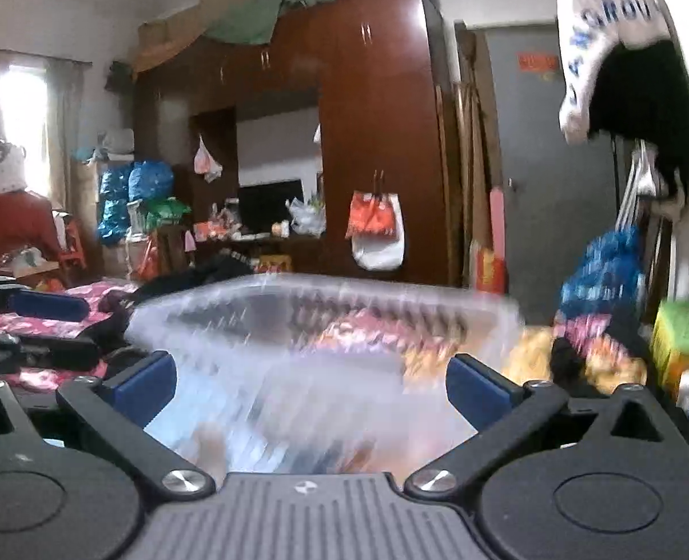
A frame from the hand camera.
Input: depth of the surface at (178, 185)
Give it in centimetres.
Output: Maybe 326.7 cm.
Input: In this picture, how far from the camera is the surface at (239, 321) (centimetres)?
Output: 43.0 cm from the camera.
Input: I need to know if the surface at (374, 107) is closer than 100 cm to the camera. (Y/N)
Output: N
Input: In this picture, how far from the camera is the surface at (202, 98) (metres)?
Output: I'd say 3.026 m.
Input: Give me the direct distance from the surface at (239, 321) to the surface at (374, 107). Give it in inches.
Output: I get 92.2 in.
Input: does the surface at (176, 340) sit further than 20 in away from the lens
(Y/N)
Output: N
